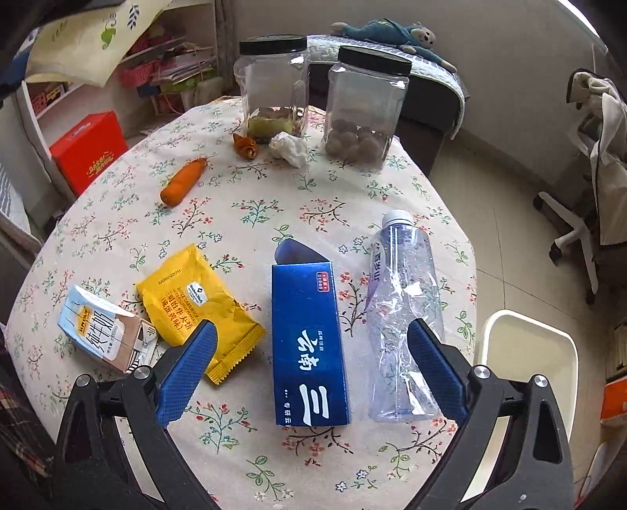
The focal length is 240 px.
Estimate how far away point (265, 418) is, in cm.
14.8
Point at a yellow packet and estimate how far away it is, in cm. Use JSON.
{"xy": [183, 293], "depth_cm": 17.9}
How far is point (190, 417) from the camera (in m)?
0.139
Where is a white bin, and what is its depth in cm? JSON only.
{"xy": [508, 358], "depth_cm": 19.2}
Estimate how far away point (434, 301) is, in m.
0.169
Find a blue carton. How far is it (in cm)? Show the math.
Position in the image: (308, 358)
Edges: (272, 335), (340, 330)
Span in pixels = √((340 - 272)² + (335 - 330)²) = 68 px
Real span ≈ 3.9 cm
Depth = focal length × real span / span in pixels = 240 × 3.9 / 68 = 13.8 cm
